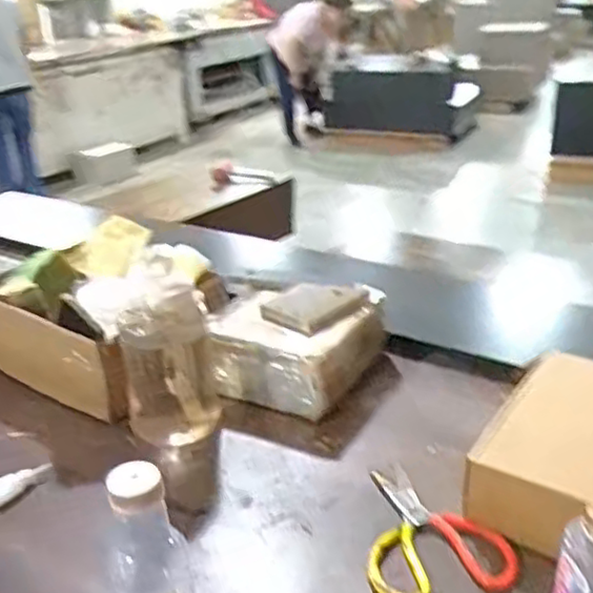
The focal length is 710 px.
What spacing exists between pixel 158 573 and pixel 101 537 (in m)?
0.205

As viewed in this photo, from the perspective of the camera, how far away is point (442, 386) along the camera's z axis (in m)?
0.950

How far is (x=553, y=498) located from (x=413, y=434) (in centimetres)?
20.8

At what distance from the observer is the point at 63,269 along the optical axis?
1.145 m

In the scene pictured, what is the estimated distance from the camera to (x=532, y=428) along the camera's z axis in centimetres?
76.2

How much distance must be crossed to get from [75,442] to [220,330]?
0.764 feet

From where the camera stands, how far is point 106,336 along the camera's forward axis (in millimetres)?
889

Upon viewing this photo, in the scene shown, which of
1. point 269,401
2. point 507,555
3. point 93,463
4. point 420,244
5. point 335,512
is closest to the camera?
point 507,555

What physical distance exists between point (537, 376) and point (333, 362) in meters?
0.257

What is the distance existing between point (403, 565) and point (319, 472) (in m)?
0.169

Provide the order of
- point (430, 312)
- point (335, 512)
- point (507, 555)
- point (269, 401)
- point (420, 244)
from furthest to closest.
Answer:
point (420, 244) → point (430, 312) → point (269, 401) → point (335, 512) → point (507, 555)

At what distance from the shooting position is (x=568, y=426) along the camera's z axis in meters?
0.758

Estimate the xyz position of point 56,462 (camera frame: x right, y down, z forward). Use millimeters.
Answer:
(-293, 204, 862)

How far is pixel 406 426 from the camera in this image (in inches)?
34.60

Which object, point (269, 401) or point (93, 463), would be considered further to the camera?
point (269, 401)

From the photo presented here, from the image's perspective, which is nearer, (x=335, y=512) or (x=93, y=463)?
(x=335, y=512)

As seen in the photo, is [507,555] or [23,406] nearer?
[507,555]

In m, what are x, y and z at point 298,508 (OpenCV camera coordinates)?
(0.002, 0.235, 0.775)

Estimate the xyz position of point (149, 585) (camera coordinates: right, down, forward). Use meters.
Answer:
(-0.113, 0.223, 0.537)

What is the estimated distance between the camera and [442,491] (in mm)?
852

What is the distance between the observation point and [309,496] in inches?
31.14

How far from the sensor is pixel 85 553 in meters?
0.712

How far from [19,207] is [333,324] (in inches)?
37.99
